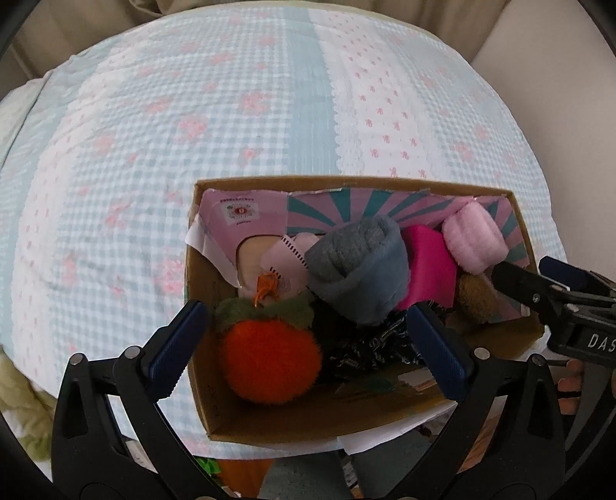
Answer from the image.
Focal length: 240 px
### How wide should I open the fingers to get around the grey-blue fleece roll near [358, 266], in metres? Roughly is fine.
0.09 m

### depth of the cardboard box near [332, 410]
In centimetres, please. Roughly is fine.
14 cm

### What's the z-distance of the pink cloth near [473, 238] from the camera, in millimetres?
190 mm

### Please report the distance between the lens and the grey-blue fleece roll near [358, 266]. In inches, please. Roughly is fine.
7 in

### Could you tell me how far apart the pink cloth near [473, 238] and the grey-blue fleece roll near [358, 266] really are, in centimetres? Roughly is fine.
13 cm

